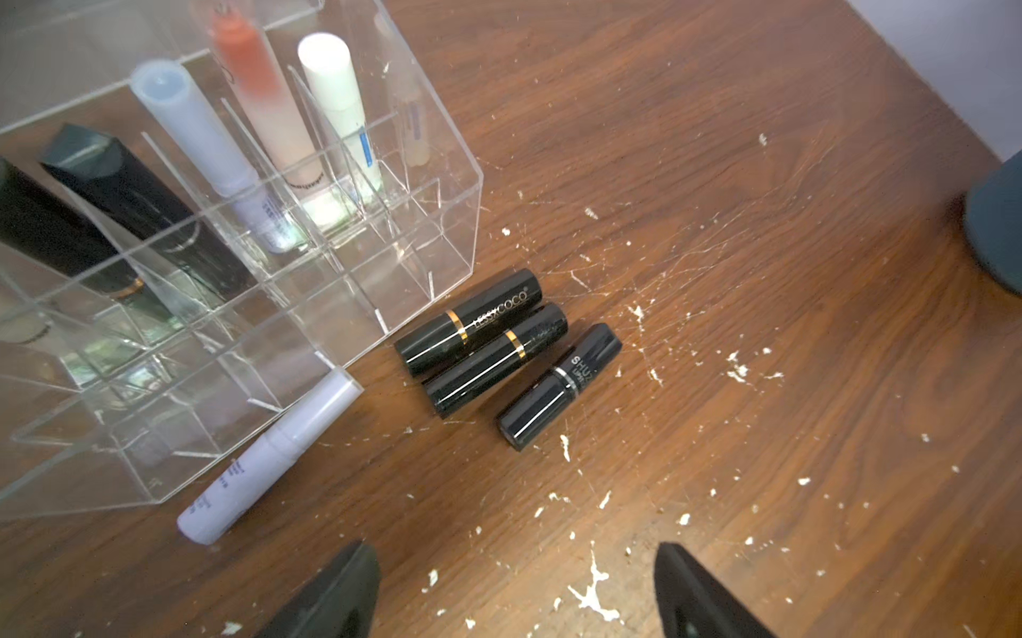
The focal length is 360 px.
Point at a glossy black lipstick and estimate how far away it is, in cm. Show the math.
Position in the image: (474, 322)
Edge pixels: (405, 363), (538, 283)
Size in pixels = √((538 - 405)² + (363 - 283)²) = 155 px
True size ≈ 8.1 cm
Depth = focal length × true size / size in pixels = 360 × 8.1 / 155 = 18.8 cm
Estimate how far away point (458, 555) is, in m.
0.17
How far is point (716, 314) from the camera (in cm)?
23.2
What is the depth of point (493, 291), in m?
0.19
